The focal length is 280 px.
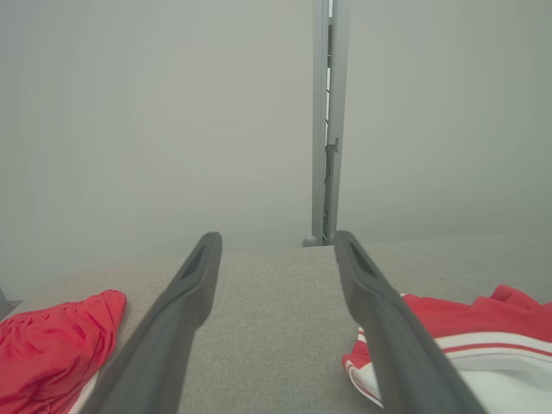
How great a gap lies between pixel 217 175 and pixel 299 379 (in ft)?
1.789

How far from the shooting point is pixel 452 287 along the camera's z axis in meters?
0.353

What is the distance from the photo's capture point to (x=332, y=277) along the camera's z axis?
0.393 m

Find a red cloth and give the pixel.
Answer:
(35, 351)

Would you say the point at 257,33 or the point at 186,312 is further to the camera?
the point at 257,33

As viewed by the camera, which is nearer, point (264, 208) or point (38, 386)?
point (38, 386)

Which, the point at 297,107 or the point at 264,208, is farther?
the point at 264,208

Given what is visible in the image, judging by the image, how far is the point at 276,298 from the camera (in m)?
0.354

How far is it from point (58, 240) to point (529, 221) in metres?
1.336

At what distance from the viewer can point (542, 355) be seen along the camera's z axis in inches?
7.51

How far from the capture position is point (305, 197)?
742mm

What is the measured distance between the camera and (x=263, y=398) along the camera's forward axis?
0.234 m

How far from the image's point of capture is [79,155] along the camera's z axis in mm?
685

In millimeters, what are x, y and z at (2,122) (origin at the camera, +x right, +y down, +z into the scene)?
(-635, -198, 649)

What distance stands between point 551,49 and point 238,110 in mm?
731

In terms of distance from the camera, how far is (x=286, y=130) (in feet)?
2.214

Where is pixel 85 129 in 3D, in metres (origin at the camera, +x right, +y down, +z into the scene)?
(-0.442, -0.180, 0.663)

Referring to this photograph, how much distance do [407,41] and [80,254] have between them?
3.241 ft
